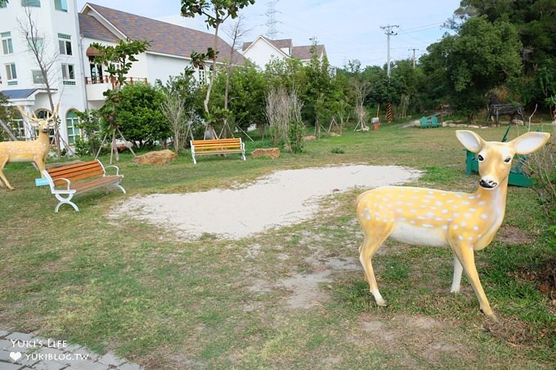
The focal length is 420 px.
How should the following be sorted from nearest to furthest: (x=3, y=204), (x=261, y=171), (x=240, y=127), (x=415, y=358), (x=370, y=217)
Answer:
(x=415, y=358) → (x=370, y=217) → (x=3, y=204) → (x=261, y=171) → (x=240, y=127)

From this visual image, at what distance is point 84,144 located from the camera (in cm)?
1614

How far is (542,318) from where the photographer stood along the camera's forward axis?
125 inches

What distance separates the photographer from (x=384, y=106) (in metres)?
33.6

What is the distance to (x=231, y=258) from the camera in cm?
486

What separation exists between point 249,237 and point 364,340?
2.77 meters

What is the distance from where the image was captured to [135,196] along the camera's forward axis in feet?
27.5

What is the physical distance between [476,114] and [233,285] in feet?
86.0

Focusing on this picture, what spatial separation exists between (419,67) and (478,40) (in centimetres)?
1067

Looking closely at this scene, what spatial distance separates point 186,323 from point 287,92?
57.7ft

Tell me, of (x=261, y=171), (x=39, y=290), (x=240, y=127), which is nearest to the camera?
(x=39, y=290)

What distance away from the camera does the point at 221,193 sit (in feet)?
27.6

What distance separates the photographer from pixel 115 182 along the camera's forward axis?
850 centimetres

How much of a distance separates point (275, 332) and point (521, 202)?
5157 millimetres

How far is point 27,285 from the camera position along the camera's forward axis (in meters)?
4.25

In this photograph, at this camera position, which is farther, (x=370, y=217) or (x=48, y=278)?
(x=48, y=278)

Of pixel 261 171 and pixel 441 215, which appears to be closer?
pixel 441 215

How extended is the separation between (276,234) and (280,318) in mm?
2315

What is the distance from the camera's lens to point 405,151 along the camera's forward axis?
46.1 ft

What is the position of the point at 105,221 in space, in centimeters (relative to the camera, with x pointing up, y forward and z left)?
(-57, 654, 268)

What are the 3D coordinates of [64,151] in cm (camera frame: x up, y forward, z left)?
(136, 1717, 870)

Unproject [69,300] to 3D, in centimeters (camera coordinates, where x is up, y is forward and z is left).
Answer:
(-106, 386, 191)

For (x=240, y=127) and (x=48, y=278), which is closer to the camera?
(x=48, y=278)
